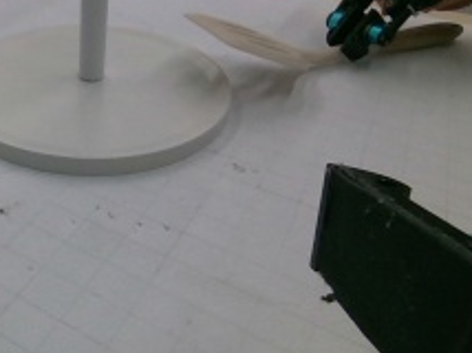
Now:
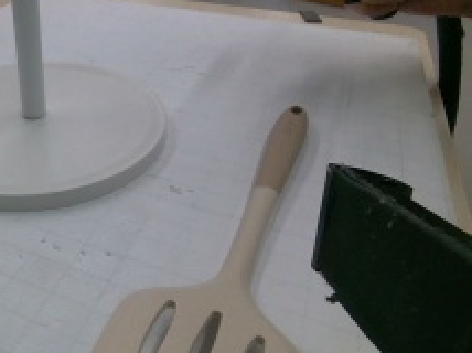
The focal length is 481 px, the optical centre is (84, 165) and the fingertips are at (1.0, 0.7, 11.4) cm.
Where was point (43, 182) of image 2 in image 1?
[99, 147]
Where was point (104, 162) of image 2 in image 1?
[164, 132]
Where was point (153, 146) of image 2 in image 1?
[217, 121]
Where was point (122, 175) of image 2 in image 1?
[183, 147]
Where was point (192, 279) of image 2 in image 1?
[255, 263]
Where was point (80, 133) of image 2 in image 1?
[140, 100]
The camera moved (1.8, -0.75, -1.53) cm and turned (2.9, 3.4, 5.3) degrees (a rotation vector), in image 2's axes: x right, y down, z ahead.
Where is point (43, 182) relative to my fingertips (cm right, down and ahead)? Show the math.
Match in image 1: (99, 147)
Lens distortion: small
Without the rotation = (99, 147) rotated by (-2.9, -3.4, -5.3) degrees = (70, 171)
Shift in x = 70 − 43 = 27 px
Pixels from centre = 70 − 84 = -14 px
Depth = (focal length × move right − pixels from centre × move ahead) / shift = (481 × 1.8 − (-14) × (-1.53)) / 27 = (865.8 − 21.42) / 27 = 844.38 / 27 = 31.3 cm
Right of the camera = (x − centre x) × depth / focal length = (43 − 84) × 31.3 / 481 = -2.7 cm
Down from the camera = (y − centre y) × depth / focal length = (182 − 165) × 31.3 / 481 = 1.1 cm
From the fingertips = (right, down, depth) − fingertips = (-2.7, 1.1, 31.3) − (1.0, 0.7, 11.4) = (-3.7, 0.4, 19.9) cm
Would the fingertips close on that exact spot? no
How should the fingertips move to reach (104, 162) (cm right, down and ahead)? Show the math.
Match in image 1: (164, 132)
Lens distortion: small
Without the rotation = (164, 132) rotated by (-2.9, -3.4, -5.3) degrees = (133, 151)
Shift in x = 133 − 104 = 29 px
Pixels from centre = 133 − 84 = 49 px
Depth = (focal length × move right − pixels from centre × move ahead) / shift = (481 × 1.8 − 49 × (-1.53)) / 29 = (865.8 − (-74.97)) / 29 = 940.77 / 29 = 32.4 cm
Right of the camera = (x − centre x) × depth / focal length = (104 − 84) × 32.4 / 481 = 1.3 cm
Down from the camera = (y − centre y) × depth / focal length = (162 − 165) × 32.4 / 481 = -0.2 cm
From the fingertips = (right, down, depth) − fingertips = (1.3, -0.2, 32.4) − (1.0, 0.7, 11.4) = (0.3, -0.9, 21.0) cm
Would the fingertips close on that exact spot? no
